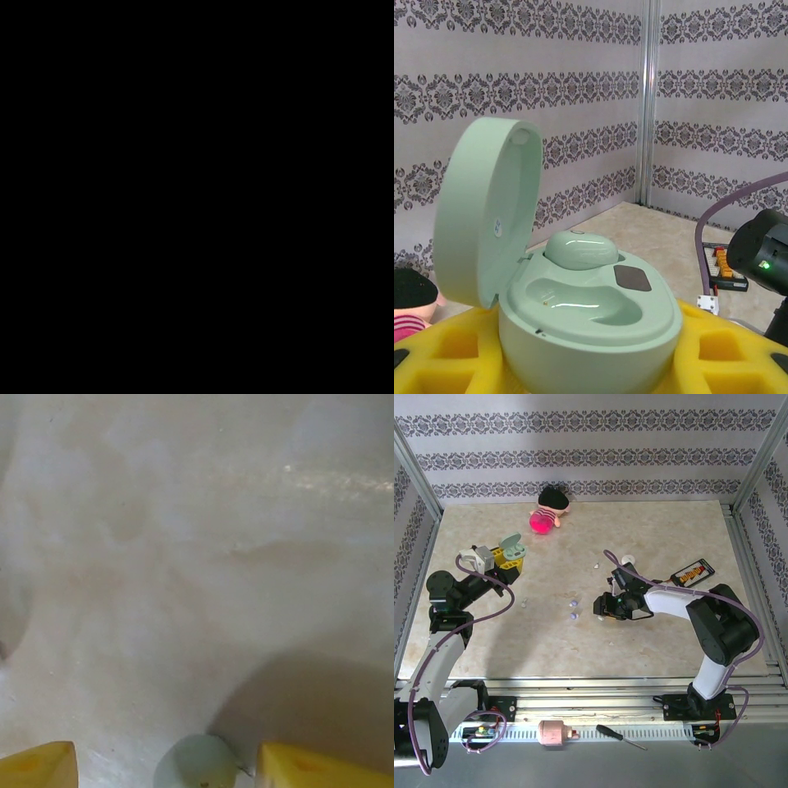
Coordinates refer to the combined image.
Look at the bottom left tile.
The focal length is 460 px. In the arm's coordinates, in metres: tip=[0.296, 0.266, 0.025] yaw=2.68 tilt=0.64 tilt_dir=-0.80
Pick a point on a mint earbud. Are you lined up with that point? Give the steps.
Mint earbud: pixel (193, 775)
Going straight down, the gripper lands at: (177, 755)
Error right in the picture ≈ 0.004 m
Error up in the picture ≈ -0.002 m
Picture right, in the arm's axes = (cos(yaw), sin(yaw)) = (cos(2.68), sin(2.68)) = (-0.895, 0.445)
Picture up, in the arm's axes = (-sin(yaw), cos(yaw)) = (-0.445, -0.895)
Move = error right × picture right + error up × picture up = 0.004 × (-0.895, 0.445) + (-0.002) × (-0.445, -0.895) = (-0.003, 0.004) m
Goal = tip + move = (0.296, 0.266) + (-0.003, 0.004) = (0.293, 0.270) m
Distance to move = √((-0.003)² + 0.004²) = 0.005 m
Lined up (within 0.02 m)? 0.005 < 0.02, so yes
